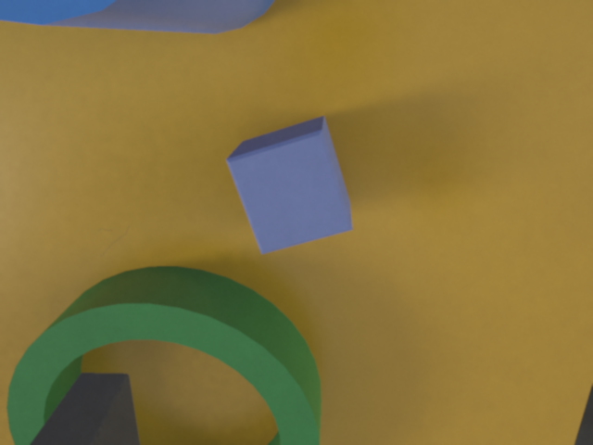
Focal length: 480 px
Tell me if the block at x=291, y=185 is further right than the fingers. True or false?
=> False.
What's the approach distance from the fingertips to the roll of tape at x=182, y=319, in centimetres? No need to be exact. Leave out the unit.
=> 5
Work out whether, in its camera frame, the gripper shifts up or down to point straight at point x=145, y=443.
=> down
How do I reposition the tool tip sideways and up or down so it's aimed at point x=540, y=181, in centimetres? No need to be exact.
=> right by 6, up by 2
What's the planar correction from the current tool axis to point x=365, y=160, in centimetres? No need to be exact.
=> right by 1, up by 3
